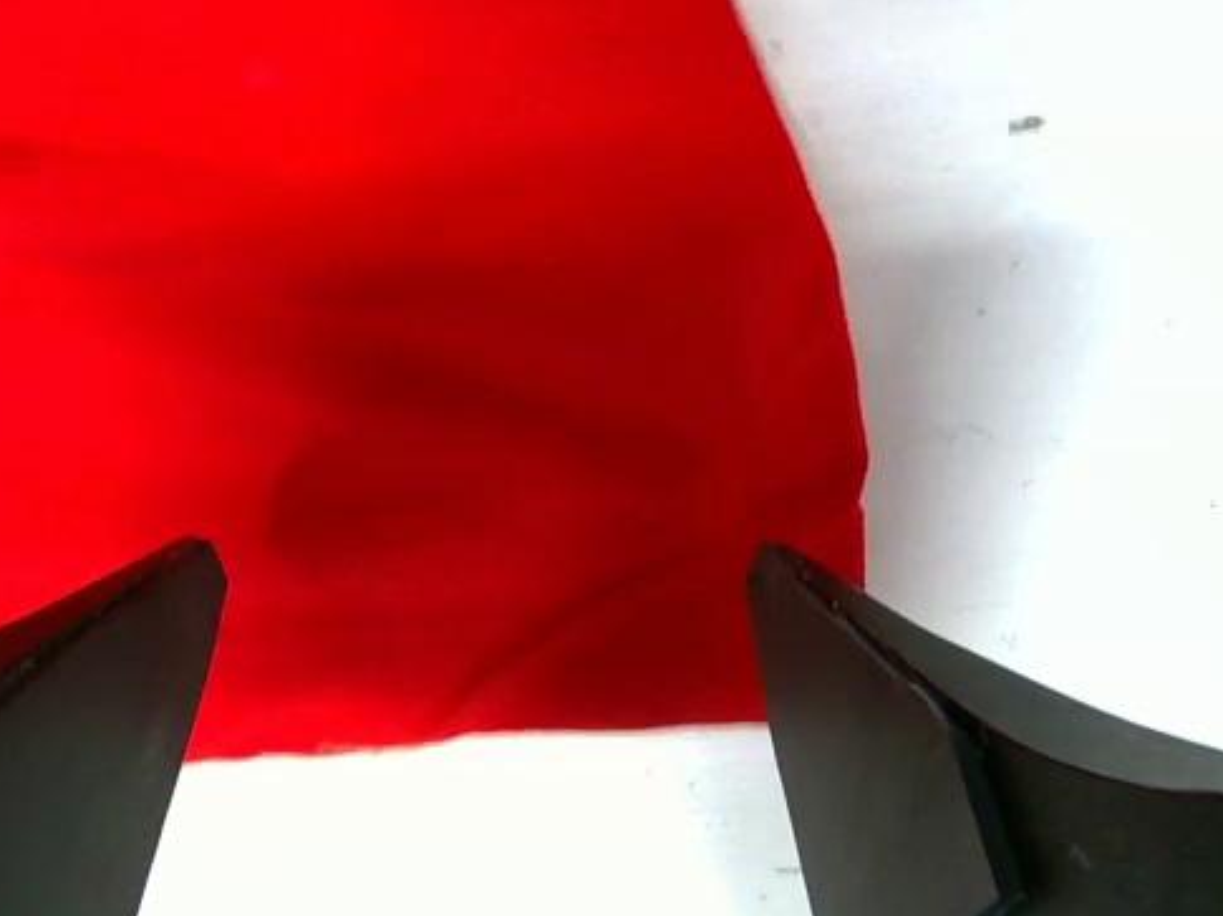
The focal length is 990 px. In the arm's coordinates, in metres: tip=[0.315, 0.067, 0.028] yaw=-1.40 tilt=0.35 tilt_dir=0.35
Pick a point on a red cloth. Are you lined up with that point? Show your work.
Red cloth: at (318, 205)
Where the gripper would land: (492, 510)
Error right in the image ≈ -0.024 m
Error up in the image ≈ 0.050 m
Image right, in the arm's axes = (cos(yaw), sin(yaw)) = (cos(-1.40), sin(-1.40)) = (0.170, -0.985)
Image up, in the arm's axes = (-sin(yaw), cos(yaw)) = (0.985, 0.170)
Move = error right · image right + error up · image up = -0.024 · (0.170, -0.985) + 0.050 · (0.985, 0.170) = (0.045, 0.032) m
New position = tip + move = (0.315, 0.067) + (0.045, 0.032) = (0.360, 0.099) m
Distance to move = √(0.045² + 0.032²) = 0.055 m
Lined up (within 0.02 m)? 0.055 ≥ 0.02, so no
